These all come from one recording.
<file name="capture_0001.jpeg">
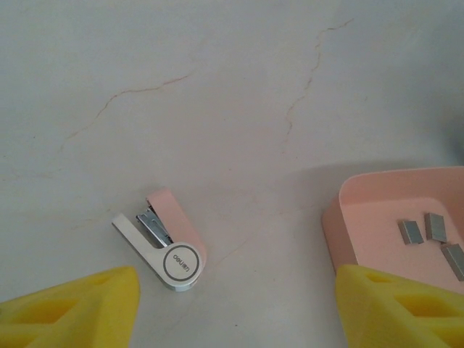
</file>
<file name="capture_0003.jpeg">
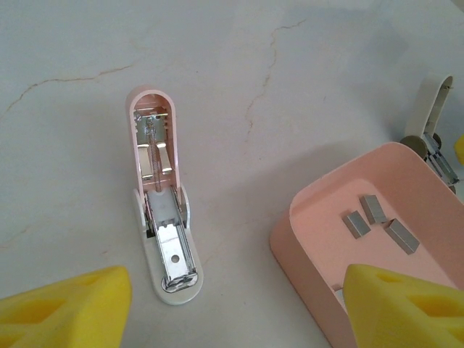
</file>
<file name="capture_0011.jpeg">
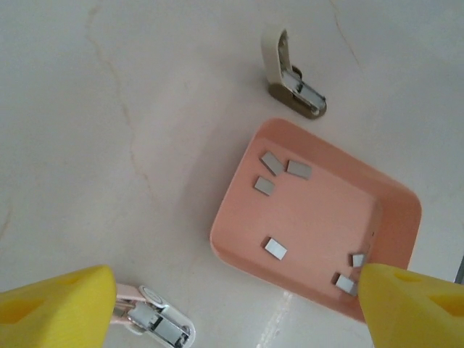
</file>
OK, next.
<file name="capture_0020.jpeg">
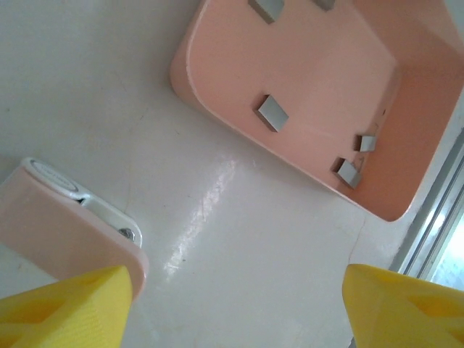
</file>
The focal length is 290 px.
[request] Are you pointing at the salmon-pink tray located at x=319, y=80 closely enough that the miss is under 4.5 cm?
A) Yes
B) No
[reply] B) No
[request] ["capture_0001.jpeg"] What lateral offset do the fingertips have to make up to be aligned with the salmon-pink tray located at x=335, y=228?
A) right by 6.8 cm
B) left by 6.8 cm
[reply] A) right by 6.8 cm
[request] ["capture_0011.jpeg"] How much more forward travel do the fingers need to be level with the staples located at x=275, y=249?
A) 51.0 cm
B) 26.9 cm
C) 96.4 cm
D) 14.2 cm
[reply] D) 14.2 cm
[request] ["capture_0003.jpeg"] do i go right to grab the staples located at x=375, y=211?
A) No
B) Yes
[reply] B) Yes
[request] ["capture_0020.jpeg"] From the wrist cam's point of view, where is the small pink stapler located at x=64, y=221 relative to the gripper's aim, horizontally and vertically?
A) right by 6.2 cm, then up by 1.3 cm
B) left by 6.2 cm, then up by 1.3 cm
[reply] B) left by 6.2 cm, then up by 1.3 cm
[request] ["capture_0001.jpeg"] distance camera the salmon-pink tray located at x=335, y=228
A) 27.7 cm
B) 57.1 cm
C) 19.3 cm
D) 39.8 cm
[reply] C) 19.3 cm
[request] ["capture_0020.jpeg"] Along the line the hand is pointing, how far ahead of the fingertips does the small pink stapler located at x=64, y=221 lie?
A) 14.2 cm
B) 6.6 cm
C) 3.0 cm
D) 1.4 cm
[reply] D) 1.4 cm
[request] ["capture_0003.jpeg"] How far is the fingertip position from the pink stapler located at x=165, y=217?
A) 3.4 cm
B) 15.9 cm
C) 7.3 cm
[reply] C) 7.3 cm
